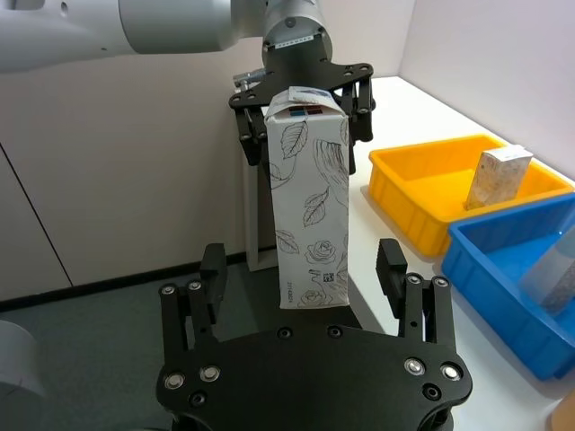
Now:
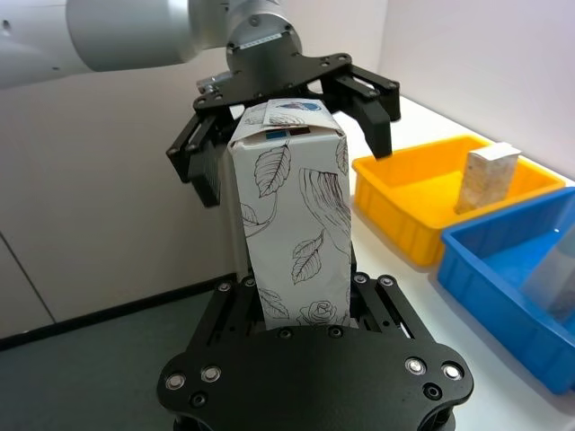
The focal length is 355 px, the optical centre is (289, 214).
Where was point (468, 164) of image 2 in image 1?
[481, 163]
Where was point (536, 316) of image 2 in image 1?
[529, 308]
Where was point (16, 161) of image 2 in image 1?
[46, 130]
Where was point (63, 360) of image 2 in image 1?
[78, 322]
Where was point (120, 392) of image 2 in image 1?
[131, 356]
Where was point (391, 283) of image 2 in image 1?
moved
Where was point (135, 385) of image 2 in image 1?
[145, 350]
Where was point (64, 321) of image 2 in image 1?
[81, 285]
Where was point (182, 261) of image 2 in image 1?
[195, 237]
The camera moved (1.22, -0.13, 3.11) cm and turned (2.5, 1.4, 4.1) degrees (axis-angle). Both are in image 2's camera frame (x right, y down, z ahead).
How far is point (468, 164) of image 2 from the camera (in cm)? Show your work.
Same point in image 1: (481, 163)
Lens distortion: small
With the camera's turn undone = (481, 163) rotated by (-2.5, -1.4, -4.1) degrees = (465, 166)
Disparity in x = 465 - 468 = -3 px, too small to triangulate
Depth by eye ≈ 49.6 cm
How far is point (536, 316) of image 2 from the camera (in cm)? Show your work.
Same point in image 1: (529, 308)
Lens distortion: small
With the camera's turn undone = (529, 308) rotated by (-2.5, -1.4, -4.1) degrees = (526, 306)
Disparity in x = 526 - 536 = -10 px
Pixels from centre = 526 - 289 = 237 px
Depth = (focal length * move right - pixels from centre * move ahead) / disparity = (355 * 1.22 - 237 * 3.11) / (-10) = (433.1 - 737.07) / (-10) = -303.97 / (-10) = 30.4 cm
